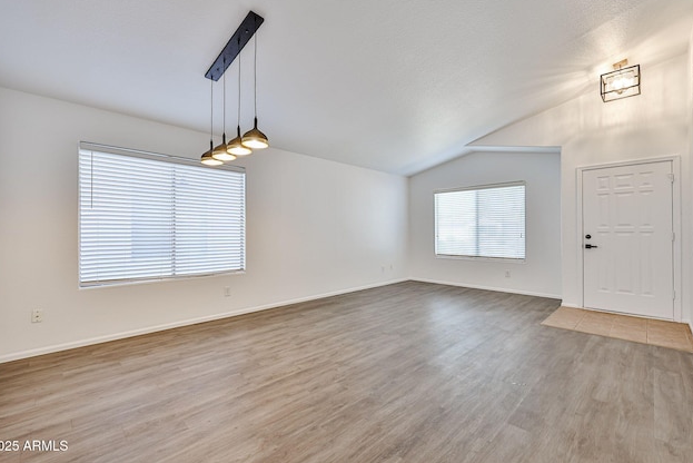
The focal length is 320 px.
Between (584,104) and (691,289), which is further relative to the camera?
(584,104)

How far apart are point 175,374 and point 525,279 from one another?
5.67m

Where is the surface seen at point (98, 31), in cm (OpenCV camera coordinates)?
(-185, -149, 237)

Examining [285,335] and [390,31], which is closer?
[390,31]

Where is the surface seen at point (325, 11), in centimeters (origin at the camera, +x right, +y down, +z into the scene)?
(-17, -172, 250)

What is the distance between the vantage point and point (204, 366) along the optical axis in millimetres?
2874

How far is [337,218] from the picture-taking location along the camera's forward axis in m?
6.00

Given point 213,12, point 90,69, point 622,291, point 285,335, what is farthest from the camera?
point 622,291

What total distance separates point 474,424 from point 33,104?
4644mm

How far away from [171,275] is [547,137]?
5.78 metres

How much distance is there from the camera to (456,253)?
268 inches

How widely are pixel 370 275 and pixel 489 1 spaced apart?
16.3 ft

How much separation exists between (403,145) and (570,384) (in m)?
4.07

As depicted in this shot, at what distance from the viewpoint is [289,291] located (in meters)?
5.21

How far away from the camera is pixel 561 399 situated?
2304 mm

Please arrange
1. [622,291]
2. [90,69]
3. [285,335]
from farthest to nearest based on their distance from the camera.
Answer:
[622,291] > [285,335] > [90,69]

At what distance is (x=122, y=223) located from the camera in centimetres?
356

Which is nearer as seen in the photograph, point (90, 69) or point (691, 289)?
point (90, 69)

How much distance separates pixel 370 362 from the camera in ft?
9.72

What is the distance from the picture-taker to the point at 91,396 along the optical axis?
2353 millimetres

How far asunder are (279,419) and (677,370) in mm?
3326

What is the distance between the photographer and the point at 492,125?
5.18 meters

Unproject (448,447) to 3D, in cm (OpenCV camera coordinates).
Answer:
(57, 121, 180)
